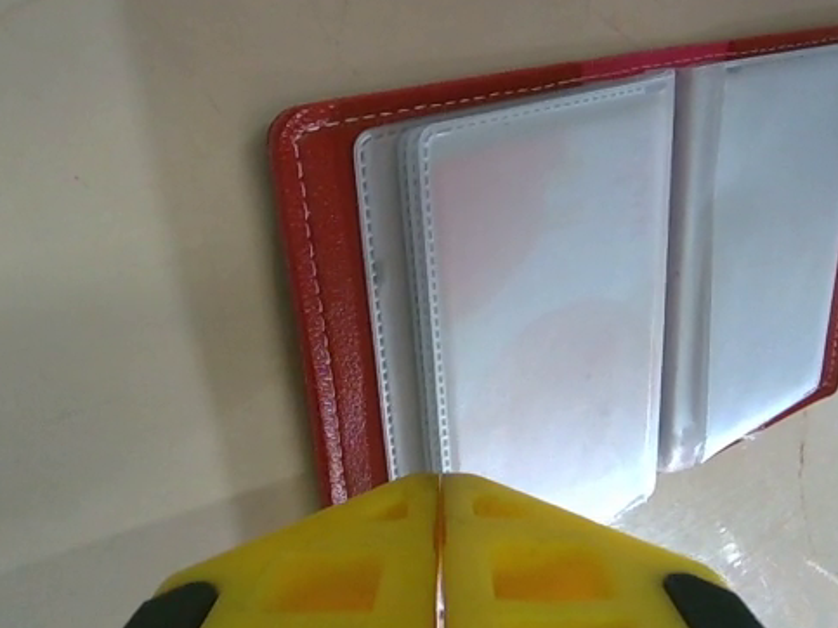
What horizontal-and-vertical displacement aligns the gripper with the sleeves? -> Right 2.0 cm, then up 1.4 cm
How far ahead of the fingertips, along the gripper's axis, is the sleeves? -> Approximately 3.7 cm
